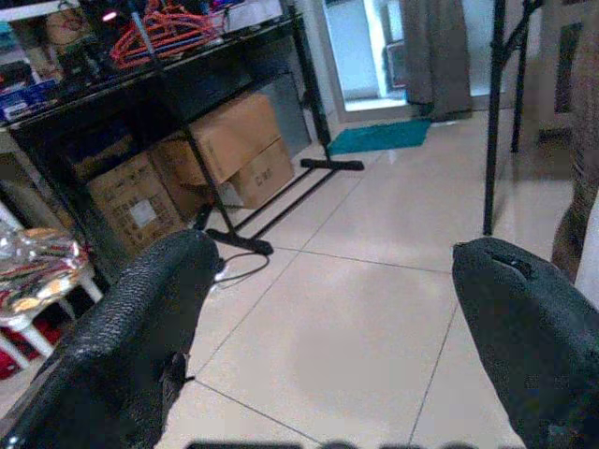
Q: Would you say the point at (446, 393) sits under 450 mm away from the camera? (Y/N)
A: N
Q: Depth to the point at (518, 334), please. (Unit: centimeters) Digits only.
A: 7.1
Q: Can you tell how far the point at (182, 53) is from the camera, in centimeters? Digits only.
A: 127.5
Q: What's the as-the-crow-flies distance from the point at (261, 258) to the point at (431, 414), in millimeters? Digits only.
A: 752
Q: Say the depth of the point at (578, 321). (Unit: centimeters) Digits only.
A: 6.2
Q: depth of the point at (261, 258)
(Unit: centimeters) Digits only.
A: 133.6
